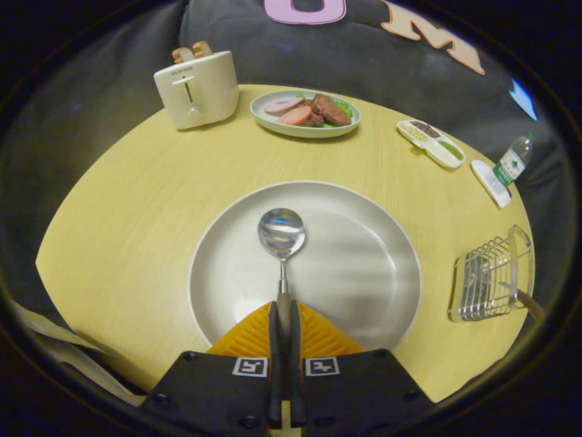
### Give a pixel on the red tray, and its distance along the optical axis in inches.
not in view

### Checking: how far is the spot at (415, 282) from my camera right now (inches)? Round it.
6 in

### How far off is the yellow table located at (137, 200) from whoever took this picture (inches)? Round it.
9 in

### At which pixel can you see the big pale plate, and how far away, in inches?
(379, 315), 6 in

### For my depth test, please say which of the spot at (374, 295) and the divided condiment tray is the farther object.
the divided condiment tray

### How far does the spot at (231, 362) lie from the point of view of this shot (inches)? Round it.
2 in

